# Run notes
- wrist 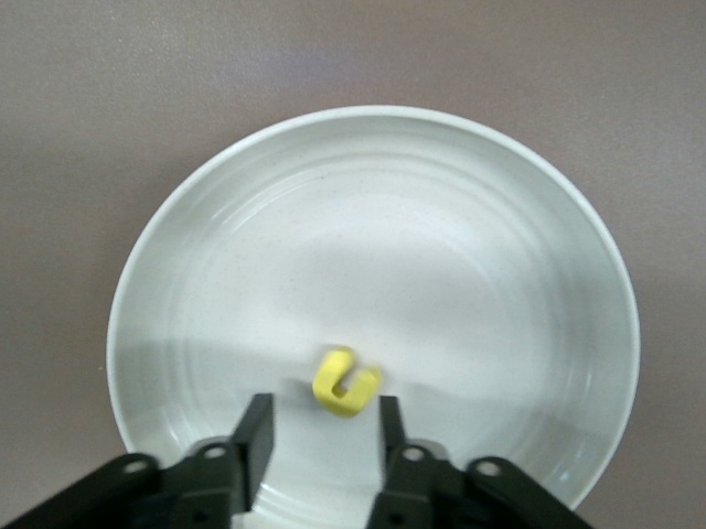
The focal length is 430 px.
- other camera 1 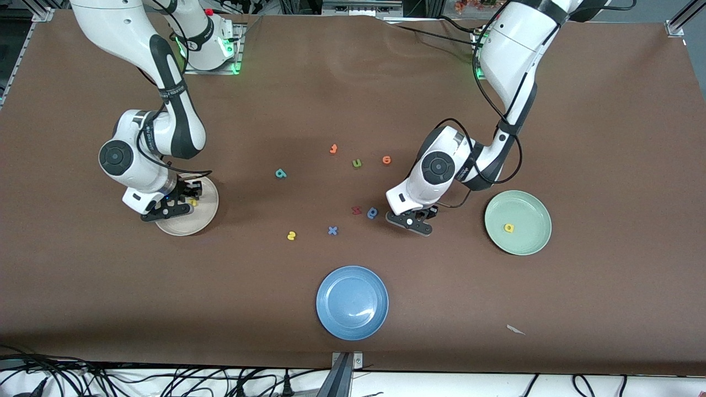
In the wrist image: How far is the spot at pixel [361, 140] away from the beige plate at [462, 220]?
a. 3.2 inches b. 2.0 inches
b
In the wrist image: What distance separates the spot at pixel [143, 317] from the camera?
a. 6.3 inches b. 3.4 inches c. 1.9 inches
a
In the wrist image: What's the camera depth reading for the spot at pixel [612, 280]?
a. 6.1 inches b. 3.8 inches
a
